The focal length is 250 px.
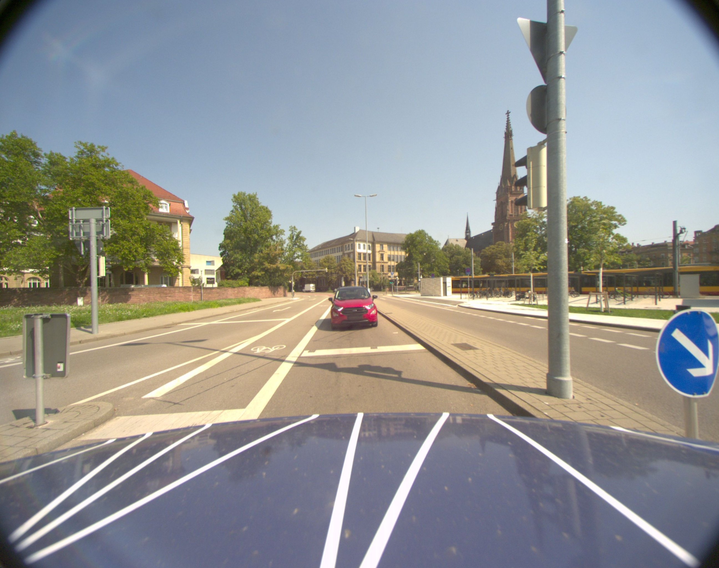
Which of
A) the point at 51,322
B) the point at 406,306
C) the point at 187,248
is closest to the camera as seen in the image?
the point at 51,322

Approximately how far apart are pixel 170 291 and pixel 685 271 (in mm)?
61043

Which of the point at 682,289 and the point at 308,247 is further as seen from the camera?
the point at 308,247

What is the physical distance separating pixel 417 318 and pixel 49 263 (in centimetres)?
3561

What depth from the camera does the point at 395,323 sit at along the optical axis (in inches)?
399

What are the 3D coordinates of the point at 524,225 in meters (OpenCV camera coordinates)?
(40.58, -15.18, 62.71)

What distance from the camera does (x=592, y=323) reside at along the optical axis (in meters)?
9.62

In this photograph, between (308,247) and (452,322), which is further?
(308,247)

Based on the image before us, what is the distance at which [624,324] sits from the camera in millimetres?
9473

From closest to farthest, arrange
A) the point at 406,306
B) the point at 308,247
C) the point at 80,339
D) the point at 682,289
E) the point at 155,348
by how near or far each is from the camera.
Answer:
the point at 155,348
the point at 80,339
the point at 406,306
the point at 682,289
the point at 308,247

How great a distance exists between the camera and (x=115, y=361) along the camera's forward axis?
6.62m

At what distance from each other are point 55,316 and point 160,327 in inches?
311

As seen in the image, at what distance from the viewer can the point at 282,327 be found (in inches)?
460

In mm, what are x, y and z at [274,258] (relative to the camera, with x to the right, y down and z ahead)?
(-17143, -5644, 50088)

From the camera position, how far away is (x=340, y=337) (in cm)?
854

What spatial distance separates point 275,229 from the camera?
171 ft

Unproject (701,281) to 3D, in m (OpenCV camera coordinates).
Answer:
(34.89, -0.50, 25.83)

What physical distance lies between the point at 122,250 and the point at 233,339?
99.6 feet

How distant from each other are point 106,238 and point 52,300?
3040 centimetres

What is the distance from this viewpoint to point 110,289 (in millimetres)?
31131

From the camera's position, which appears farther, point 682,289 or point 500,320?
point 682,289

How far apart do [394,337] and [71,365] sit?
869 centimetres

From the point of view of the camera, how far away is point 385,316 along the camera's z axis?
12.4 meters
